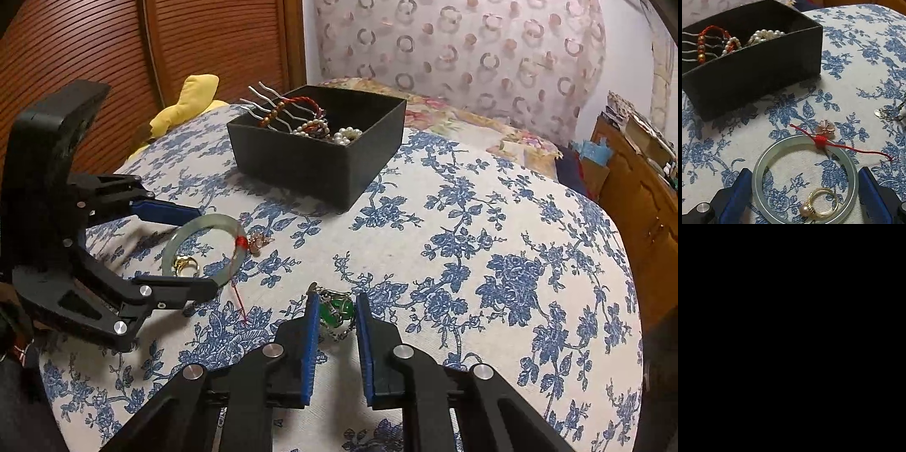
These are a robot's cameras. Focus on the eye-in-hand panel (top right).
### Give me the range from the camera to the spot at <804, 187>. [metres]
The spot at <804, 187> sits about 0.118 meters away.

### Give me the range from the camera to the spot at <818, 206>. [metres]
The spot at <818, 206> sits about 0.108 meters away.

### Give me the range from the camera to the spot at <895, 122>. [metres]
The spot at <895, 122> sits about 0.147 meters away.

### Give me the range from the camera to the spot at <773, 172>. [metres]
The spot at <773, 172> sits about 0.127 meters away.

### Give me the range from the camera to the spot at <830, 165>. [metres]
The spot at <830, 165> sits about 0.127 meters away.

### Give me the range from the camera to the spot at <846, 198>. [metres]
The spot at <846, 198> sits about 0.109 meters away.

